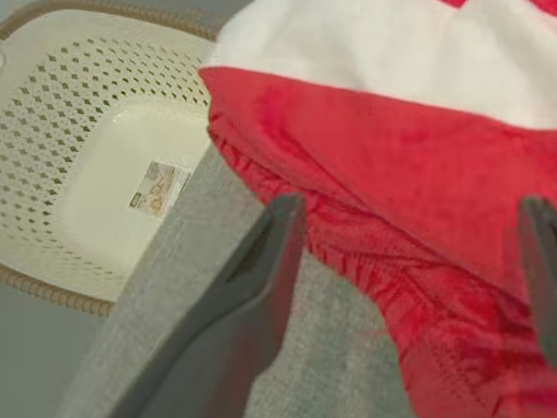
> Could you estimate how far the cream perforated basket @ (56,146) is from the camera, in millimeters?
The z-distance from the camera to the cream perforated basket @ (56,146) is 623 mm.
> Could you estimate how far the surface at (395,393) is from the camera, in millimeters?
The z-distance from the camera to the surface at (395,393) is 153 mm.
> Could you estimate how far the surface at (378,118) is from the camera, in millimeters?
The z-distance from the camera to the surface at (378,118) is 135 mm.
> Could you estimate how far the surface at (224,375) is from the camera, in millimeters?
The z-distance from the camera to the surface at (224,375) is 75 mm.
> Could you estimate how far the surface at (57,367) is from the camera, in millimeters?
The z-distance from the camera to the surface at (57,367) is 598 mm.
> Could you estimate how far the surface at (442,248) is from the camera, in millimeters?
The z-distance from the camera to the surface at (442,248) is 125 mm.
